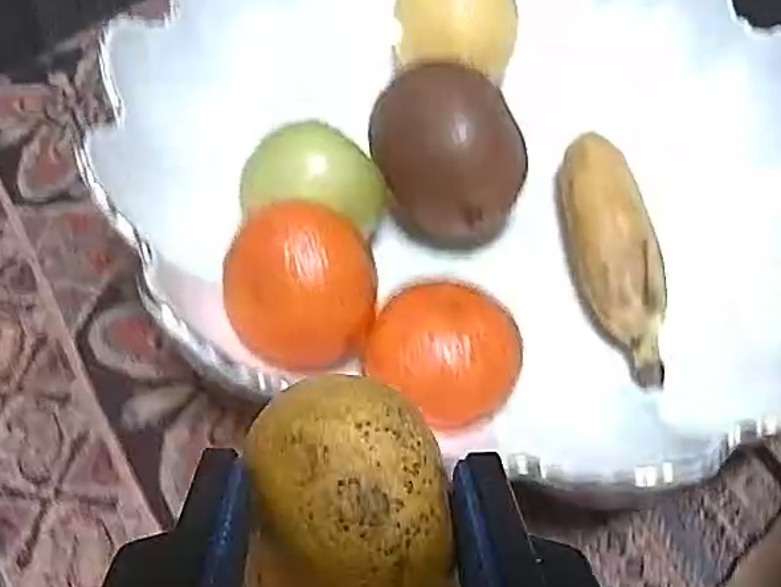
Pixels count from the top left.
Operator: Find the real distance, not the image one, between the pale yellow fruit @ <458, 13> and the green fruit @ <311, 168>. In cm, please.
Robot: They're about 10.9 cm apart.
Operator: Find the real distance, not the image one, between the white scalloped bowl @ <741, 107> and the speckled yellow fruit @ <351, 538>. In cm, please.
Robot: They're about 28.1 cm apart.
Operator: Find the real distance, not the image one, between the small banana @ <609, 251> and the brown fruit @ <448, 154>. In cm, please.
Robot: They're about 6.3 cm apart.
Operator: Measure the width of the small banana from the image. In cm, please.
Robot: Close to 3.2 cm.
